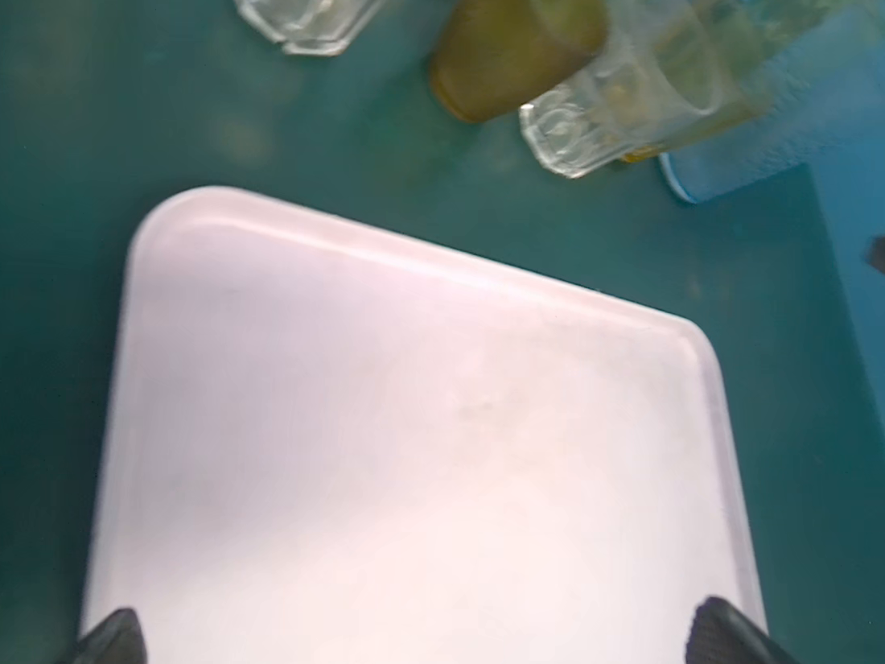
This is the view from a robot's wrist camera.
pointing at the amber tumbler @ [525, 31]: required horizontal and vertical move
Go 2.1 in right and 3.4 in up.
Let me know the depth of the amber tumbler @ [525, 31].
Somewhere near 9.9 in.
